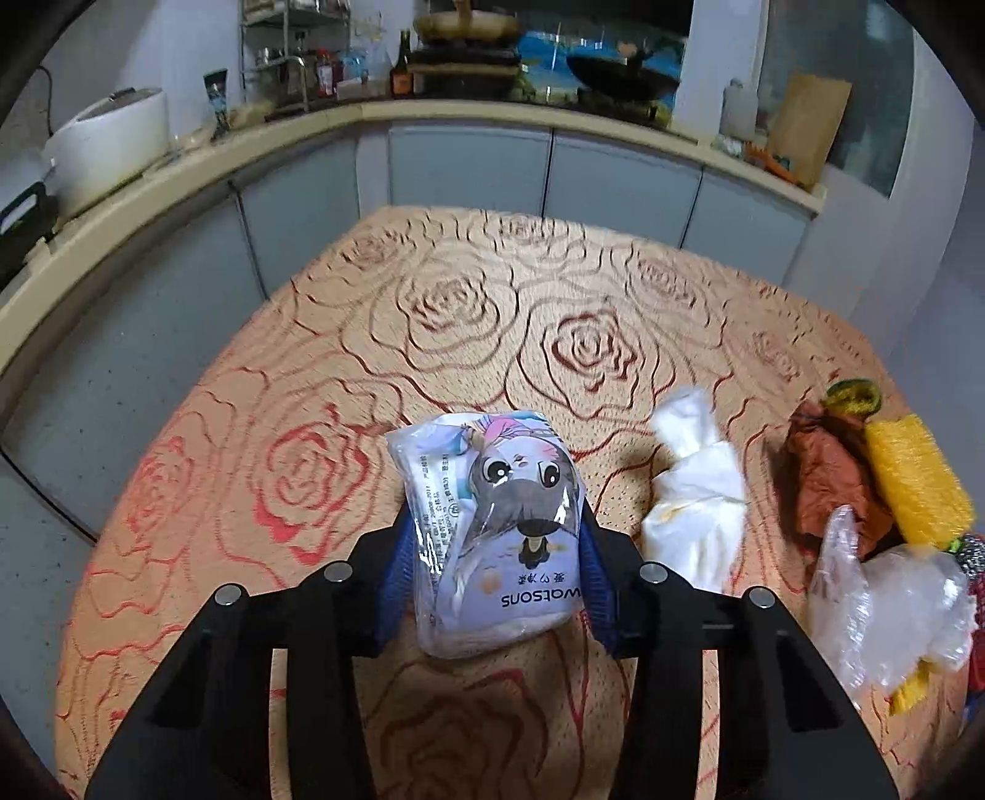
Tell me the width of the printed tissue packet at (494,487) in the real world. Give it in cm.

4.5 cm.

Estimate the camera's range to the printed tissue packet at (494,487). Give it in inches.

3.8 in.

